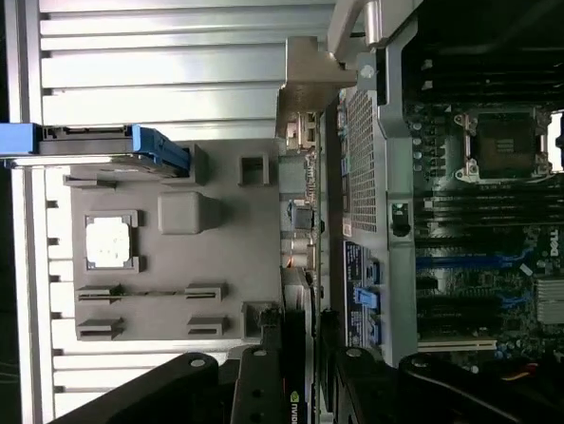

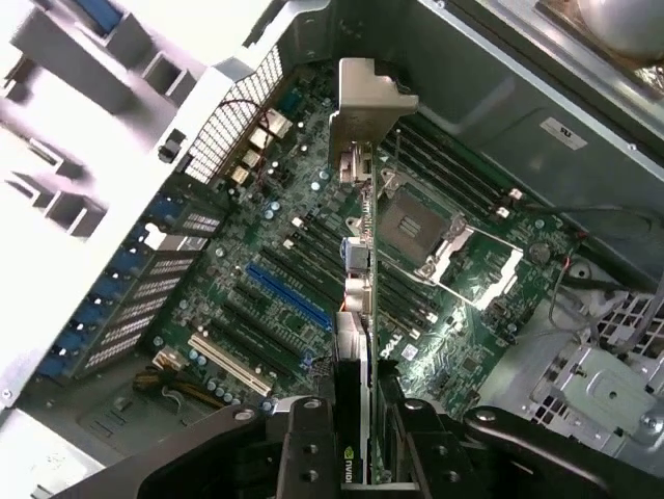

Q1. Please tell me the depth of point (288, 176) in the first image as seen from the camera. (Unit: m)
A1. approx. 0.397 m

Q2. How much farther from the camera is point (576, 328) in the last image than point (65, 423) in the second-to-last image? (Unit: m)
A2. 0.326 m

